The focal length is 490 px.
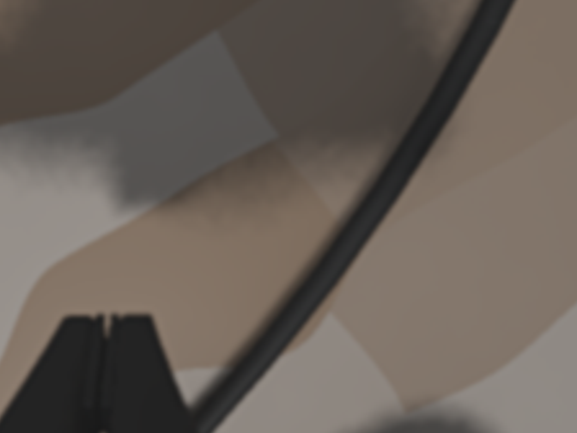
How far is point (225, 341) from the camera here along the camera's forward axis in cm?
13.3

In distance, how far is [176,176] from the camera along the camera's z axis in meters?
0.12

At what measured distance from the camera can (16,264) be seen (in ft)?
0.38

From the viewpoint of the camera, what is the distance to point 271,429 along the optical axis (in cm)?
14.1

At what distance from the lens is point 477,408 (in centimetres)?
15.3

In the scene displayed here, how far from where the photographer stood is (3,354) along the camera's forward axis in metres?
0.12

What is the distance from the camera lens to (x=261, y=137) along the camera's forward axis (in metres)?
0.13
